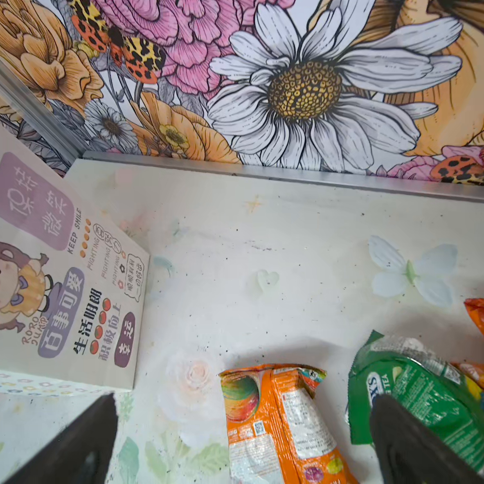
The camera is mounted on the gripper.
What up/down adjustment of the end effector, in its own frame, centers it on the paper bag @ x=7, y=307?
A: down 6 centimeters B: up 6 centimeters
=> A: down 6 centimeters
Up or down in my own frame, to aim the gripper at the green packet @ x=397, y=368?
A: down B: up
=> A: down
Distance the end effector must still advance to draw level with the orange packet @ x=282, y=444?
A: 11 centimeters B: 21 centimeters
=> A: 11 centimeters
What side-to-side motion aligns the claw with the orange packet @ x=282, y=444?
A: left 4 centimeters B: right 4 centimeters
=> B: right 4 centimeters
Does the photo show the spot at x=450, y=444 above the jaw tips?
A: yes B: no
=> B: no
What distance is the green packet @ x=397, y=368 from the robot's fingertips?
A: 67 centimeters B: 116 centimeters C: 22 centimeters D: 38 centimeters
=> C: 22 centimeters
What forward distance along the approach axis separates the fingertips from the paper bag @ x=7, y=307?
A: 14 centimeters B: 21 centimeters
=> A: 14 centimeters
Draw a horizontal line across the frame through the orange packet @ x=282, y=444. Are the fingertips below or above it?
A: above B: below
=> A: above
